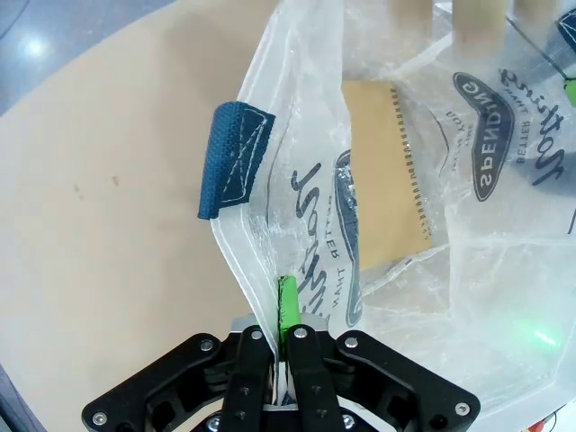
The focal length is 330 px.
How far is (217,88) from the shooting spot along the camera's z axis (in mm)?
355

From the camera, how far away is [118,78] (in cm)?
34.3

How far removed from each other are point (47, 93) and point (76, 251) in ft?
0.73

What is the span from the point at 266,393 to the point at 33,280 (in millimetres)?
435

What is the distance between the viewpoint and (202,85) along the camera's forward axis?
1.159 ft

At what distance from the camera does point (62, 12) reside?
0.32m

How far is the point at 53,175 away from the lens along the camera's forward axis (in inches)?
13.48

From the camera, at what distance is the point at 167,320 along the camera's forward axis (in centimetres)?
36.8

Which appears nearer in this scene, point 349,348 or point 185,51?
point 349,348

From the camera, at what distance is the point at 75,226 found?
0.35 meters

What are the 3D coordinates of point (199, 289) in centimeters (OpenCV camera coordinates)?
(-10.4, 8.1, 36.8)

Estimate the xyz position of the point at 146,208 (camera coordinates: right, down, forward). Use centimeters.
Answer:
(-16.5, -1.4, 35.7)

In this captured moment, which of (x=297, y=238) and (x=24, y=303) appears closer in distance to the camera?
(x=297, y=238)

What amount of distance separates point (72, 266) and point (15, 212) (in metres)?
0.12

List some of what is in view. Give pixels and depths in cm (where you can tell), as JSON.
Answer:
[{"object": "navy strap handle", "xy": [232, 160], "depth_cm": 10.4}, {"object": "cardboard pack", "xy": [382, 180]}]

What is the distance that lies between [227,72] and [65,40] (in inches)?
9.98

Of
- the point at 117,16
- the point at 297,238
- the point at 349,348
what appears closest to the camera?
the point at 349,348

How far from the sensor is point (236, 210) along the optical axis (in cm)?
11.6
